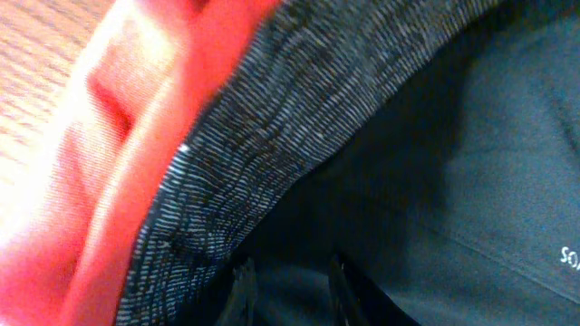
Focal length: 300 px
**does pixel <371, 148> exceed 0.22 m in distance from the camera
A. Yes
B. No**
B

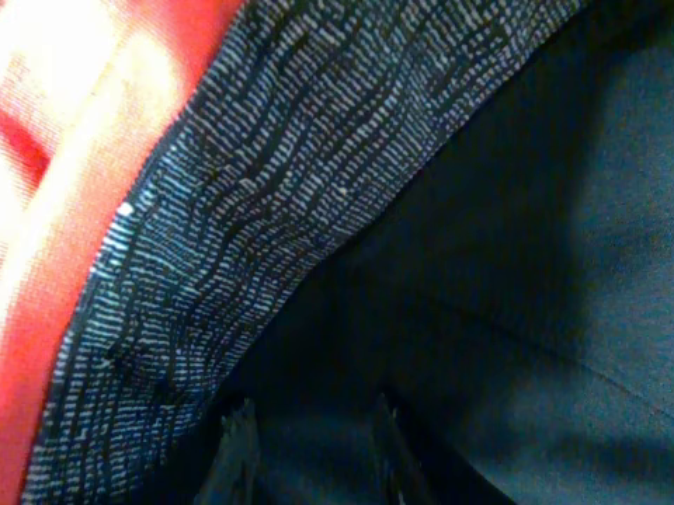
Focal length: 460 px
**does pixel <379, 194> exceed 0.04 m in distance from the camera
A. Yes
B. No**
A

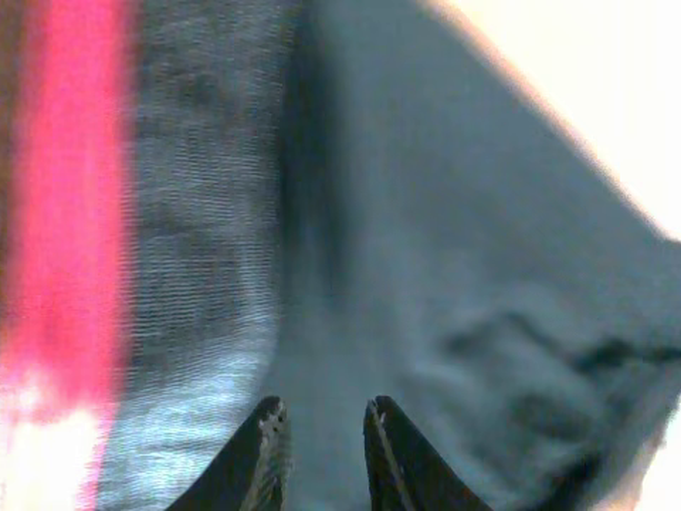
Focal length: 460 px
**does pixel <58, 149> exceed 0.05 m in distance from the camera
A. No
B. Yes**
B

